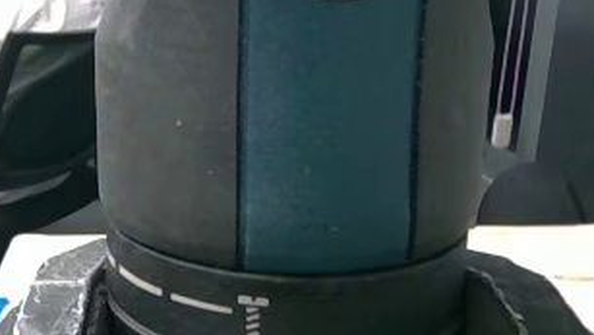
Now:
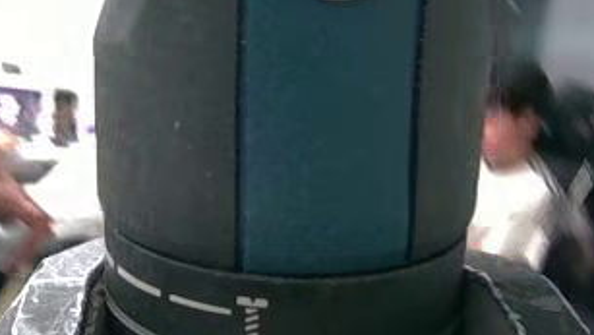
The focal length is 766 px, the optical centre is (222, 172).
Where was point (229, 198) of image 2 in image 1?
moved
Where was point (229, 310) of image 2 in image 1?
moved
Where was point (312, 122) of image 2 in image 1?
moved
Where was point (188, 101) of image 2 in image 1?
moved
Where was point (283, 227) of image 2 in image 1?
moved
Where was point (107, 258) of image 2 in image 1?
on the gripper
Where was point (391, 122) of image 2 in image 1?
on the gripper
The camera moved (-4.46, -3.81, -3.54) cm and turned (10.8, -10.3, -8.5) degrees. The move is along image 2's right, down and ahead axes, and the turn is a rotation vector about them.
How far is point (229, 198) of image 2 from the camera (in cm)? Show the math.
In image 1: it moved, so can't triangulate
Depth ≈ 6.6 cm
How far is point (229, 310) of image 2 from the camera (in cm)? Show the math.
In image 1: it moved, so can't triangulate
Depth ≈ 6.9 cm
